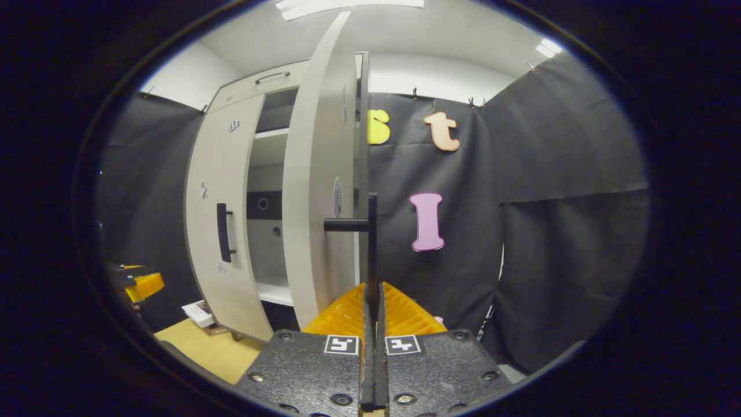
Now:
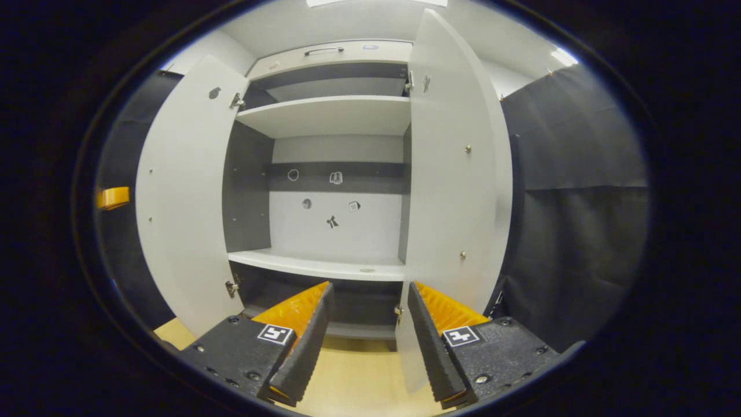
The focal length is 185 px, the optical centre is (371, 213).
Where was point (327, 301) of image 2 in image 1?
moved
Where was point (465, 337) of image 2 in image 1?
on the gripper
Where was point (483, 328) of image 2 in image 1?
on the gripper
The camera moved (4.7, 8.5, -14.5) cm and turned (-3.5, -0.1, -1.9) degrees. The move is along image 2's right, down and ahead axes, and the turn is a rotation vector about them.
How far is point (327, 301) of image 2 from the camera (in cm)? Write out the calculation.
In image 1: it moved, so can't triangulate
Depth ≈ 12.5 cm
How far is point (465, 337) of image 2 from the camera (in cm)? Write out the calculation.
In image 1: it moves with the camera, so can't triangulate
Depth ≈ 6.0 cm
